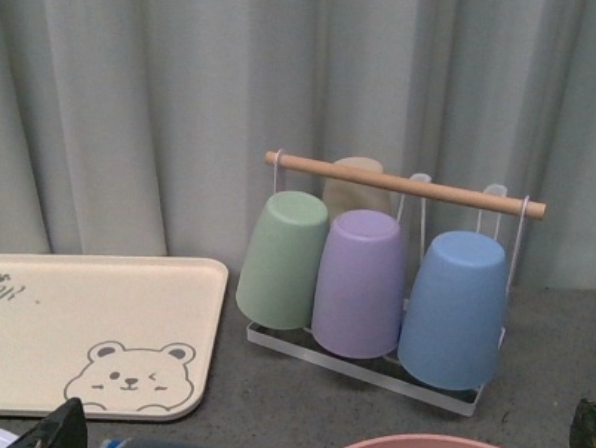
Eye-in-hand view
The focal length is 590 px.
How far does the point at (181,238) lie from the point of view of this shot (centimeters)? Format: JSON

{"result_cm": 72.7}

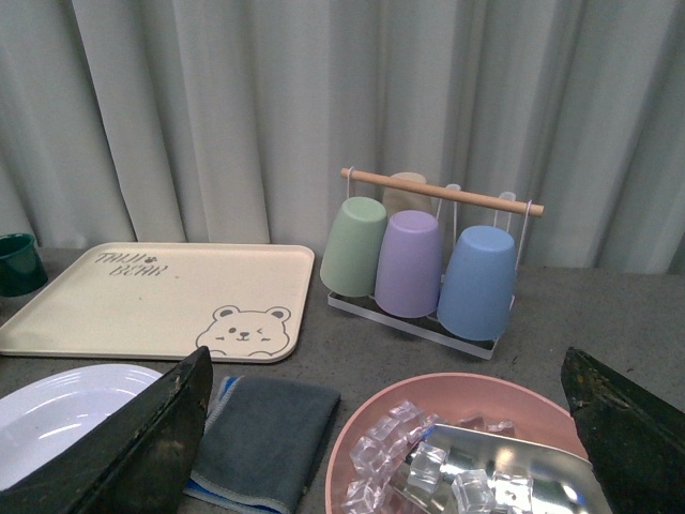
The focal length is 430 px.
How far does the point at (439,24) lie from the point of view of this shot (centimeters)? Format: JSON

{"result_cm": 53.4}

